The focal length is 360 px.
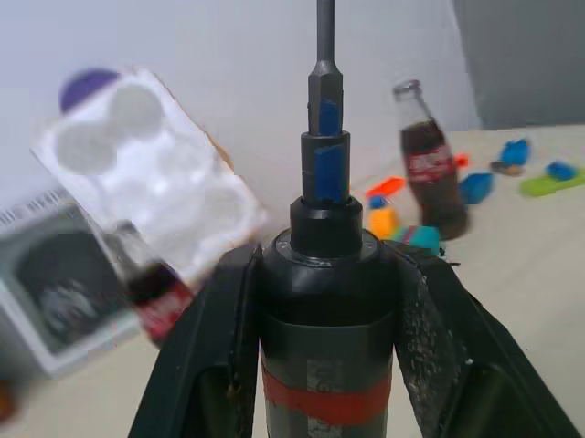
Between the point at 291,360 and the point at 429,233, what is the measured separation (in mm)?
339

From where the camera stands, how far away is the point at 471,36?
0.727m

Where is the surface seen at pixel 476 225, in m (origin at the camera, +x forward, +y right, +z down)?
(0.415, 0.217, 0.007)

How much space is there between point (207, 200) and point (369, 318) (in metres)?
0.417

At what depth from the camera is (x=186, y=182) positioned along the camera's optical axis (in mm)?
472

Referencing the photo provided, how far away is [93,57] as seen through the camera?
499 mm

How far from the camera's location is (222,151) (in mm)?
486

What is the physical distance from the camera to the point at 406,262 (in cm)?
8.1

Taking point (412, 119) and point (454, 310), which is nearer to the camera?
point (454, 310)

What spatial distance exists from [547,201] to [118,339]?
56.9cm

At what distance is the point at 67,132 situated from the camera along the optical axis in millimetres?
431

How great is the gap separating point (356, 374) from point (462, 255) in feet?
1.118

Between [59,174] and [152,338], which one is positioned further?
[59,174]

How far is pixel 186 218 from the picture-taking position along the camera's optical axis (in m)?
0.463

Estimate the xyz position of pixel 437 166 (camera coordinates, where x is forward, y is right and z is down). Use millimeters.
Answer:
(377, 155, -57)

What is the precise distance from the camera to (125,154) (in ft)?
1.559

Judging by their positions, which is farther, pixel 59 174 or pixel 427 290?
pixel 59 174

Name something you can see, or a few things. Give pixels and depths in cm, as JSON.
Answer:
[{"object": "blue collar", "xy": [328, 169], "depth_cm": 7.8}, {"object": "electric screwdriver", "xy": [324, 346], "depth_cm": 7.8}]
